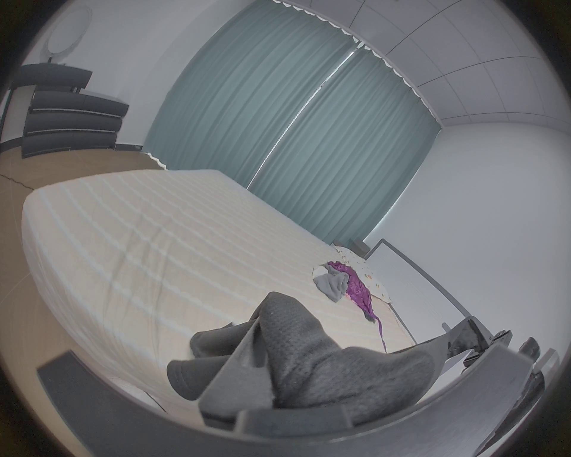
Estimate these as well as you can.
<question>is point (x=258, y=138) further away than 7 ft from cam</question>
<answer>No.</answer>
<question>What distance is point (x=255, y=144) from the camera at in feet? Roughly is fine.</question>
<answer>Approx. 5 ft.</answer>
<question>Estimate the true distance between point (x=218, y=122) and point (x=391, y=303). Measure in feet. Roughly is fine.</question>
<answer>Approx. 9 ft.</answer>
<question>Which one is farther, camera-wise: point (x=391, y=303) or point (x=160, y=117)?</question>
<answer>Point (x=160, y=117).</answer>
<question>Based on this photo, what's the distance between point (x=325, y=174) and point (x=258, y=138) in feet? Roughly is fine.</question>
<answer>Approx. 3 ft.</answer>
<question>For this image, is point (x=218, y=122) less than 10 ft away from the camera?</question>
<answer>Yes.</answer>
